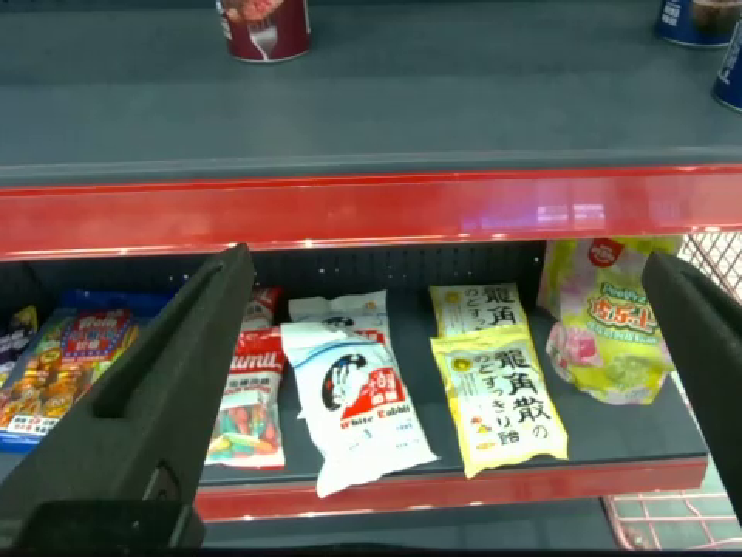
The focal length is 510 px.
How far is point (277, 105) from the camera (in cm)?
33.0
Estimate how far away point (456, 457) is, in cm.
57.7
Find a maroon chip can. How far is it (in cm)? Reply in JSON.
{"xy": [265, 23], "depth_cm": 36.3}
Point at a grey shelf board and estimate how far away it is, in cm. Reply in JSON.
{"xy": [71, 98], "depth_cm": 34.6}
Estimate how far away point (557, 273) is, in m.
0.67
